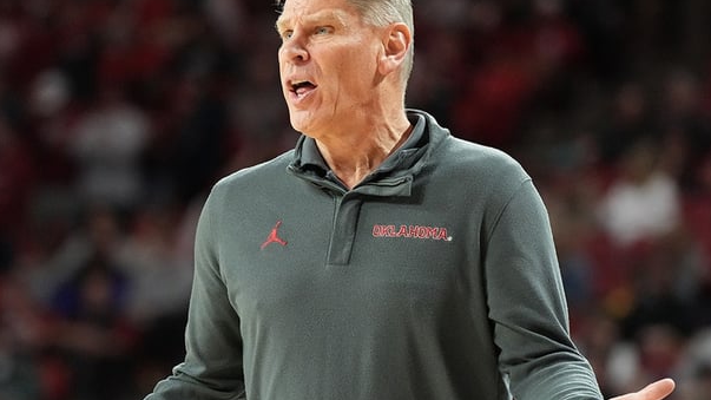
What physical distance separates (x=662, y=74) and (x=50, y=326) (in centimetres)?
982

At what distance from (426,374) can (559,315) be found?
37cm

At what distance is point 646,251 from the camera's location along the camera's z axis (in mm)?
25607

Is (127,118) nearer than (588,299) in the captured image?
No

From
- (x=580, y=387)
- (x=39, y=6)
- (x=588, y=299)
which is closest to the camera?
(x=580, y=387)

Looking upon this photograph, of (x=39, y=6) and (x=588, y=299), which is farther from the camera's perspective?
(x=39, y=6)

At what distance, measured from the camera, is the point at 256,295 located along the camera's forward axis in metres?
8.10

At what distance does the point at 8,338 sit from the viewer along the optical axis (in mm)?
26670

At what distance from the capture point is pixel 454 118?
3165cm

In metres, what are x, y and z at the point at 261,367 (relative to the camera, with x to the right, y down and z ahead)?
(-0.25, 0.45, 8.15)

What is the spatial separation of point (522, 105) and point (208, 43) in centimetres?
404

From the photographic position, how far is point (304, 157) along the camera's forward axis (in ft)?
27.6

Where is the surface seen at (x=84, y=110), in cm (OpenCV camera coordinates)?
(-302, -100, 3386)

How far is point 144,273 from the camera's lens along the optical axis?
27643 millimetres

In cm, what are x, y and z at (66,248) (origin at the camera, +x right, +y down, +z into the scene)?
(-283, 47, 2971)

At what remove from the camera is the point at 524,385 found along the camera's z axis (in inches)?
296

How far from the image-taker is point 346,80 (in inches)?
322

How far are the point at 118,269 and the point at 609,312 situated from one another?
5.24 metres

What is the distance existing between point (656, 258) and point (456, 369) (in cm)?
1761

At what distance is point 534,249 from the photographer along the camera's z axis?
773cm

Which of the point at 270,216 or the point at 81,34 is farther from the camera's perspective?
the point at 81,34

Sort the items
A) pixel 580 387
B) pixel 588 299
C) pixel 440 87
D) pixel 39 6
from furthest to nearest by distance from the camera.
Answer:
pixel 39 6
pixel 440 87
pixel 588 299
pixel 580 387

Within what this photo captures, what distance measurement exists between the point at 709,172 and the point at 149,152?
7.75m
